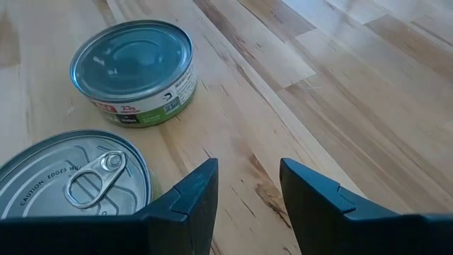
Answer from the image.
Q: Which side of the image, left or right, is nearer to the pull-tab tin @ (107, 166)?
A: Left.
Q: The left gripper takes the pull-tab tin @ (107, 166) and the right gripper takes the silver-lidded tin @ (132, 74), both held across their width. Which gripper is opened further, left arm or right arm?
A: Right arm.
Q: If a robot planned a grasp for the silver-lidded tin @ (132, 74) assuming it was the size of the pull-tab tin @ (107, 166), would it underestimate or overestimate the object's width?
A: Underestimate.
Q: If the camera panned left, would the pull-tab tin @ (107, 166)'s distance from the centre of the view grow?
A: No.
